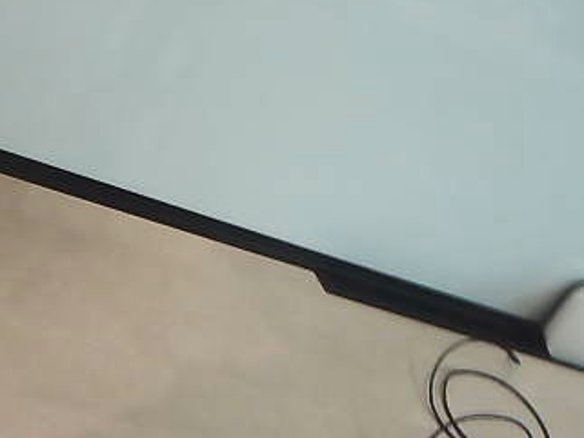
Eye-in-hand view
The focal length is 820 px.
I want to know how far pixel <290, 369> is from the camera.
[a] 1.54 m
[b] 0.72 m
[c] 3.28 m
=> a
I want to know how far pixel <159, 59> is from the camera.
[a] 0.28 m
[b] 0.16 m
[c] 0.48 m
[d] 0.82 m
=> c
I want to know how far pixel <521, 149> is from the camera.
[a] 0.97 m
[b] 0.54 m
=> b
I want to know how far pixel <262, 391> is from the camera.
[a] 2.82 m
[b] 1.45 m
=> b
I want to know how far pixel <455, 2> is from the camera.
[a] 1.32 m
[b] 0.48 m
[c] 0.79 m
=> b
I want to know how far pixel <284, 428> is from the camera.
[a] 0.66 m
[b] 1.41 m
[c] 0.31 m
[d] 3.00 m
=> b
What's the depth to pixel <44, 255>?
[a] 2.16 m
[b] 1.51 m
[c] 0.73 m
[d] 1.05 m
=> b
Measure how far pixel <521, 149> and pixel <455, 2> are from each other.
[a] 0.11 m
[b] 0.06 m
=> a
